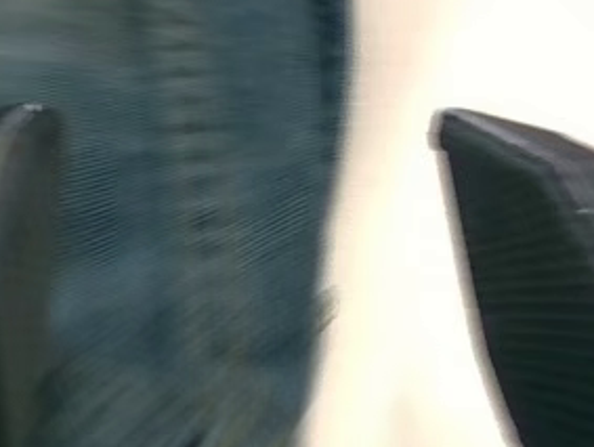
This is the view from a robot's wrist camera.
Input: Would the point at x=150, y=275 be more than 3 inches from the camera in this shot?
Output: yep
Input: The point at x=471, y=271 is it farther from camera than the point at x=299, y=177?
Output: nope
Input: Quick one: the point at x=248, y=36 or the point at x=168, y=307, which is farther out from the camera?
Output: the point at x=248, y=36
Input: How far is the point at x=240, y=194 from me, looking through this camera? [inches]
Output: 6.6 inches
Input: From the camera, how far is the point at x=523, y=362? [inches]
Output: 3.2 inches
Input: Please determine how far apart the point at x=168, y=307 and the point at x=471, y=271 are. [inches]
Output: 2.6 inches
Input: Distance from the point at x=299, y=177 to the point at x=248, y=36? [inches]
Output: 1.7 inches
